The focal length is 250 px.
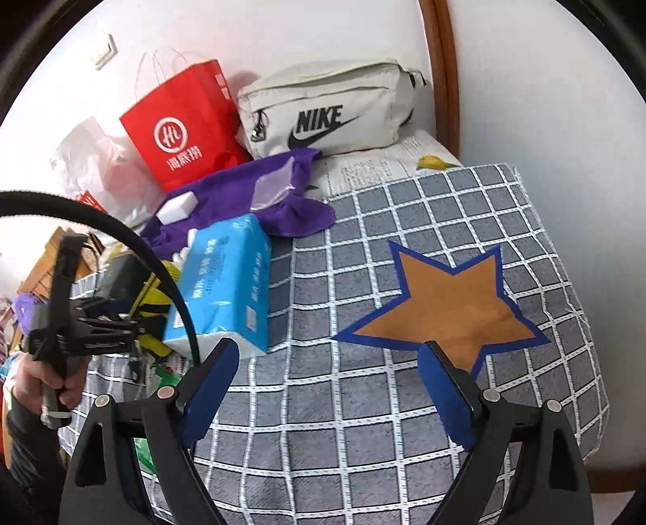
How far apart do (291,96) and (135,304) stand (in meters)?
0.421

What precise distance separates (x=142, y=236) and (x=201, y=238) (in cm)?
24.5

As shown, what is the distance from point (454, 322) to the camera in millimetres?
194

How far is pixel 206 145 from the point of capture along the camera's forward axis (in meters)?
0.419

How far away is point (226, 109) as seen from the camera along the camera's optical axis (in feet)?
1.332

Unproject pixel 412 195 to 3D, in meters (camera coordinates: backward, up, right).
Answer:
(-0.294, 0.102, 0.107)

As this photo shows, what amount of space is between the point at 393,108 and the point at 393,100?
15 mm

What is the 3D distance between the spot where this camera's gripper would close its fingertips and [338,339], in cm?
8.6

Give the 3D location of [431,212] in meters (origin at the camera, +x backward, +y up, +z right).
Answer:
(-0.277, 0.076, 0.125)

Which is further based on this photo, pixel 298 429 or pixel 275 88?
pixel 275 88

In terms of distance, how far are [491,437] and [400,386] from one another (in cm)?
13.0

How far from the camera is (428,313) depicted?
0.206m

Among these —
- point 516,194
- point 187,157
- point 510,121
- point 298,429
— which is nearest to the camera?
point 298,429

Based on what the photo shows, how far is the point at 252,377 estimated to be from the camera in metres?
0.208

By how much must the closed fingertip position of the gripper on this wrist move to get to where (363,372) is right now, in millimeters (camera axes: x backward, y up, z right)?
(-55, -41, 27)

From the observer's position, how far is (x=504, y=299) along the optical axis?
0.191m

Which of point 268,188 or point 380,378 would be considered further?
point 268,188

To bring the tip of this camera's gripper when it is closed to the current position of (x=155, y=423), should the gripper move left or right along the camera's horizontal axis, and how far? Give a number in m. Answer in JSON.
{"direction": "left", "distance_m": 0.052}

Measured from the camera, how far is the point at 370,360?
0.627 feet

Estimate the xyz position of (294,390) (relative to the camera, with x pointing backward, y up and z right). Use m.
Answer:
(-0.188, -0.095, -0.028)

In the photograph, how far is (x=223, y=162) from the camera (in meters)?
0.456

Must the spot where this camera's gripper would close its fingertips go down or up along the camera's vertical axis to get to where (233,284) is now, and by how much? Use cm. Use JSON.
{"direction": "up", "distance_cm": 2.8}

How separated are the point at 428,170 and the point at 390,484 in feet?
1.293

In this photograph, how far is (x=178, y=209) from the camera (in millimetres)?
399

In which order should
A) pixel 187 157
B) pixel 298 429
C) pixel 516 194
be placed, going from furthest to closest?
pixel 187 157 → pixel 516 194 → pixel 298 429

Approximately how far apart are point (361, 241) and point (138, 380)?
13.09 inches

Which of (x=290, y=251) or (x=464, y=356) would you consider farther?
(x=290, y=251)
